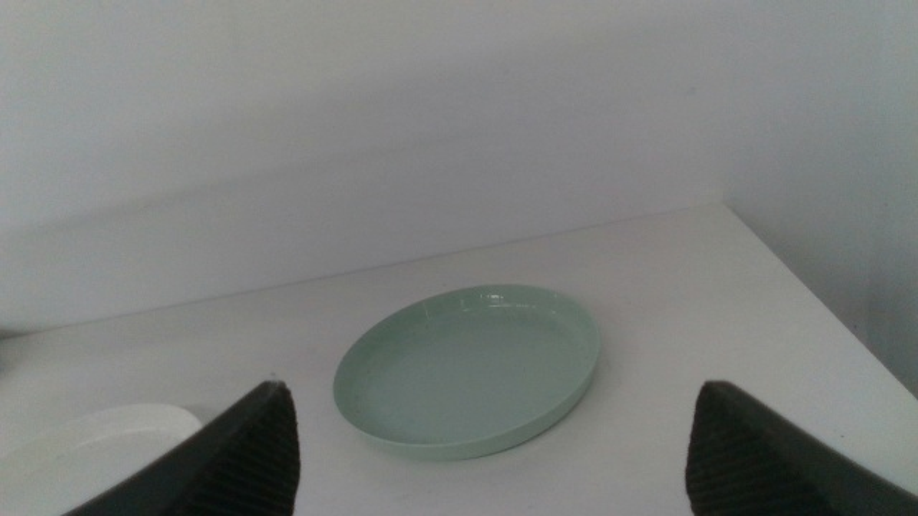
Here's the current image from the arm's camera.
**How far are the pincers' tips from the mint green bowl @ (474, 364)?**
34.2 centimetres.

